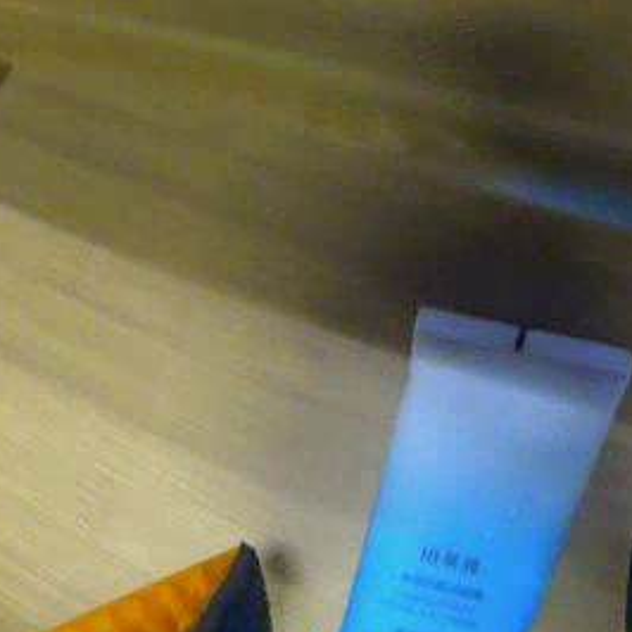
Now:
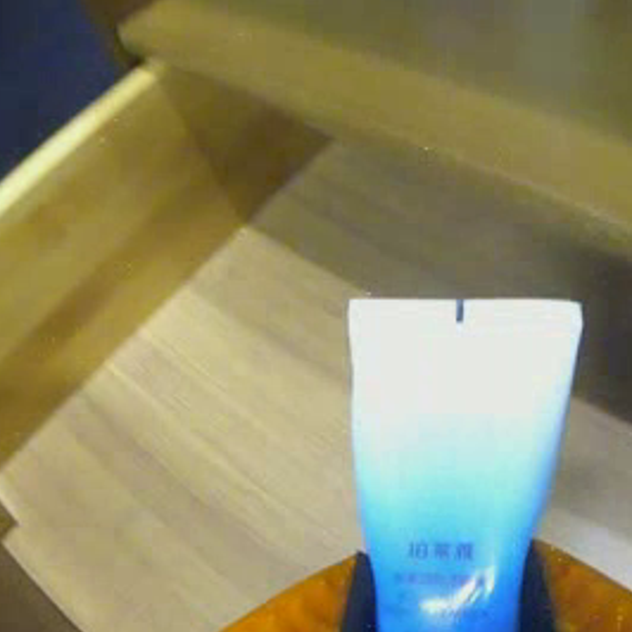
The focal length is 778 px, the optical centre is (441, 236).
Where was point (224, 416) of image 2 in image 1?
out of view
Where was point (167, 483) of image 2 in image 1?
out of view
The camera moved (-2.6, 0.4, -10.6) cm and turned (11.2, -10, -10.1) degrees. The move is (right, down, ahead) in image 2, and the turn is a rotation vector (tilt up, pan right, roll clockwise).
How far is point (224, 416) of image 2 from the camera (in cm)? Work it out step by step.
Match in image 1: out of view, so can't triangulate
Depth ~ 26.8 cm
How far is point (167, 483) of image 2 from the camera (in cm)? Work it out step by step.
Match in image 1: out of view, so can't triangulate
Depth ~ 25.1 cm
